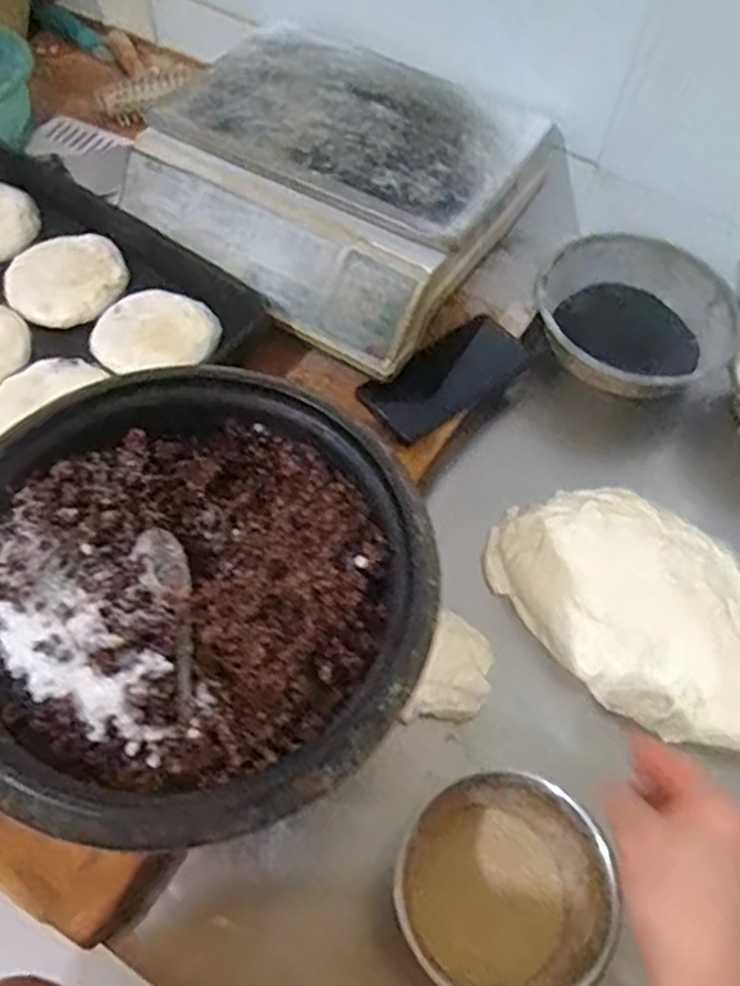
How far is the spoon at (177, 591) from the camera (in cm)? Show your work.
Edge pixels: (138, 536), (190, 718)
True size across the line of sight ≈ 11.1 cm
Apparent size = √((190 − 138)² + (718 − 536)²) = 189 px
Focal length ≈ 770 px
Distance = focal length × true size / apparent size = 770 × 11.1 / 189 = 45.2 cm
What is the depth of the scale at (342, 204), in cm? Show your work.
Edge pixels: (199, 71), (472, 271)
True size across the line of sight ≈ 33.3 cm
Apparent size = √((472 − 199)² + (271 − 71)²) = 338 px
Distance = focal length × true size / apparent size = 770 × 33.3 / 338 = 75.9 cm
